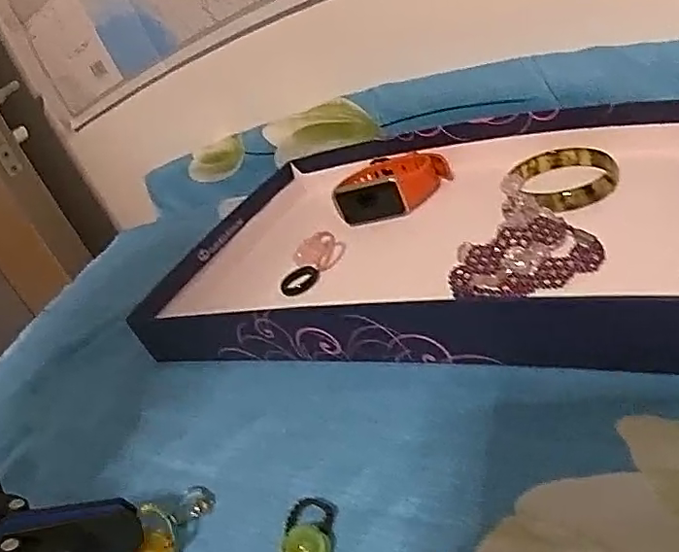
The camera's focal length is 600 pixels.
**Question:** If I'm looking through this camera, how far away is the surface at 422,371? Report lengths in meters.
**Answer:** ~0.227 m.

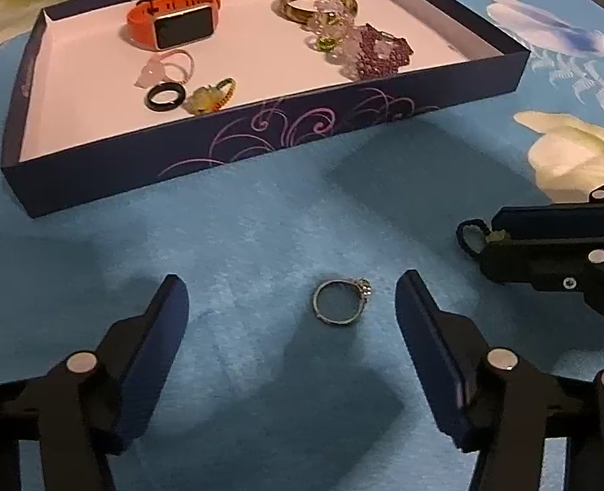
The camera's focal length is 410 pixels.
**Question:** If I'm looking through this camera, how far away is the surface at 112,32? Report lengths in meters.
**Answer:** ~0.248 m.

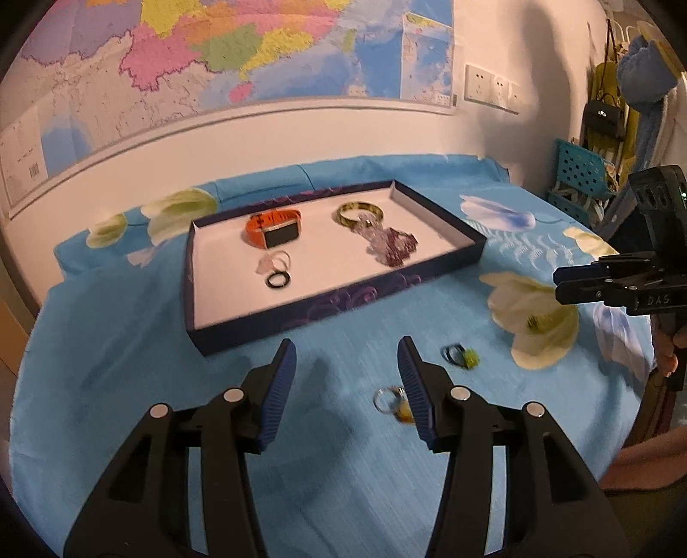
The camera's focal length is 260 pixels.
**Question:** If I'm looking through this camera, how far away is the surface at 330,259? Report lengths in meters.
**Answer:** ~0.272 m.

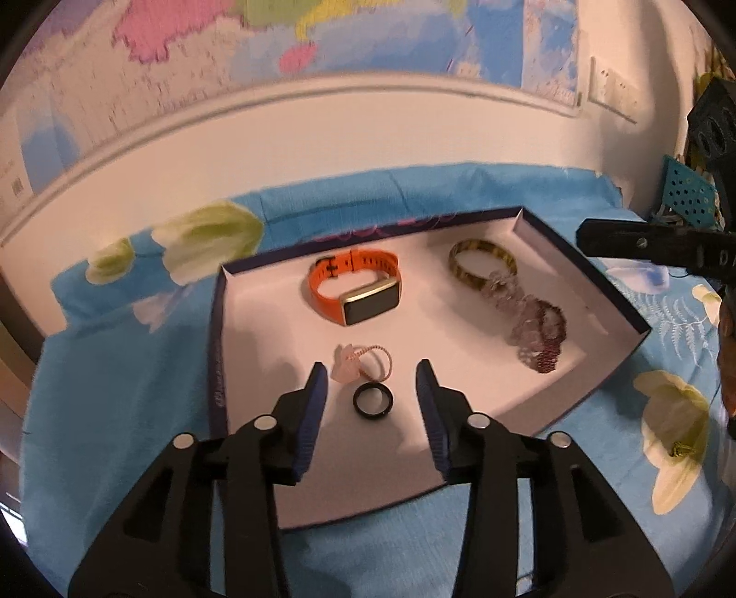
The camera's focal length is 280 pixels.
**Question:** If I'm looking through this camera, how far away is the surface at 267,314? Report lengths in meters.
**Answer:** ~0.199 m.

